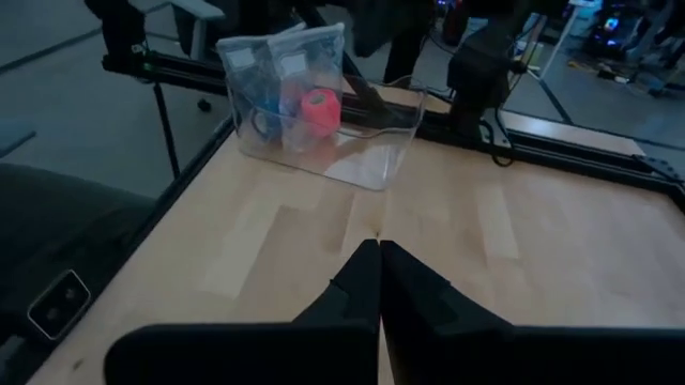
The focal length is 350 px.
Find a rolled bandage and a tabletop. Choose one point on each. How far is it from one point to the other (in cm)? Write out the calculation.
Rolled bandage: at (319, 110), depth ≈ 51.0 cm
Tabletop: at (514, 246), depth ≈ 44.2 cm
Gap in the image plane ≈ 31.6 cm
Depth gap = 51.0 − 44.2 = 6.8 cm
Total distance = √(gap in the image plane² + depth gap²) = √(31.6² + 6.8²) = 32.3 cm
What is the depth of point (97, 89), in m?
1.970
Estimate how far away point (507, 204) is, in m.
0.503
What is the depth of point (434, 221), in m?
0.454
